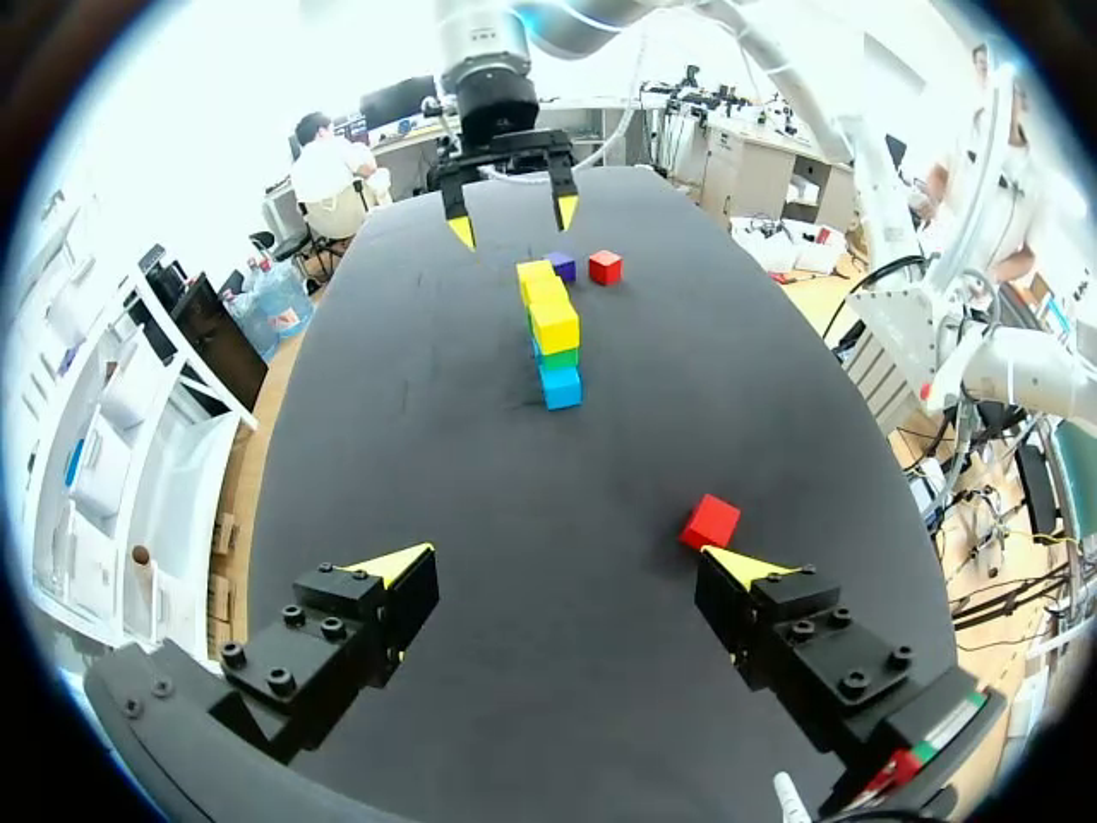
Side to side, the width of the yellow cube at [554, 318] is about 34mm.
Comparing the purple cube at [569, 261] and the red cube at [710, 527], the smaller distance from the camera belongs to the red cube.
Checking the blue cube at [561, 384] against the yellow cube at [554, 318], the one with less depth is the yellow cube.
